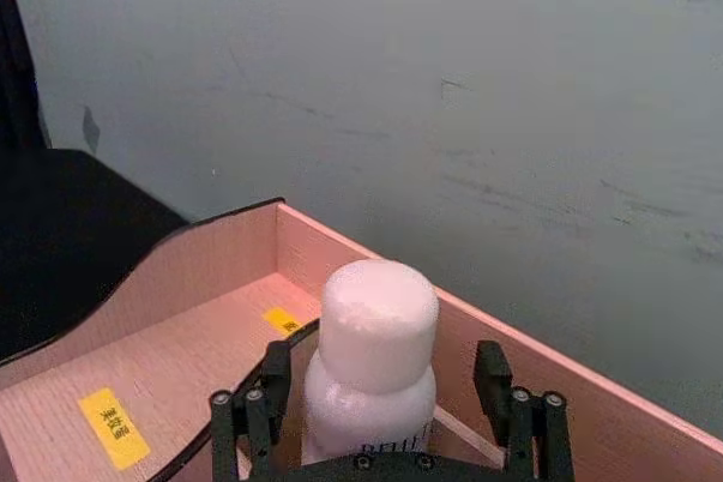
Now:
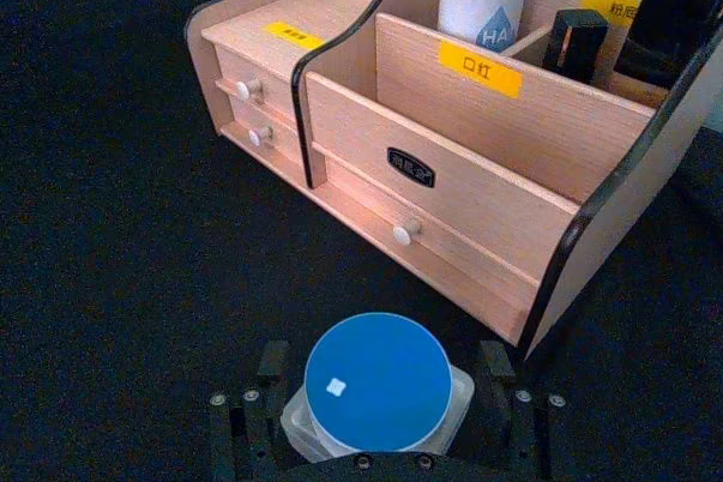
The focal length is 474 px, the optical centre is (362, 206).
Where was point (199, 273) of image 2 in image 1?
out of view
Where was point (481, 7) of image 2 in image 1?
out of view
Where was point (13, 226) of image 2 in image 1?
out of view
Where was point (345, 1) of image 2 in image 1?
[215, 347]
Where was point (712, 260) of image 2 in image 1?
out of view
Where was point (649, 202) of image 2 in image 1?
out of view
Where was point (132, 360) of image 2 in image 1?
out of view
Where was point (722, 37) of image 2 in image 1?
out of view
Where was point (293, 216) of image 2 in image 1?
out of view
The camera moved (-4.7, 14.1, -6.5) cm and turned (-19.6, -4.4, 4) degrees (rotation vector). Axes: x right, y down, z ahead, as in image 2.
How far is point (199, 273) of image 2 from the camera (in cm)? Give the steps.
In image 1: out of view, so can't triangulate
Estimated depth ≈ 28.1 cm
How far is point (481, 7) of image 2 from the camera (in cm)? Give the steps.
In image 1: out of view, so can't triangulate
Estimated depth ≈ 24.0 cm
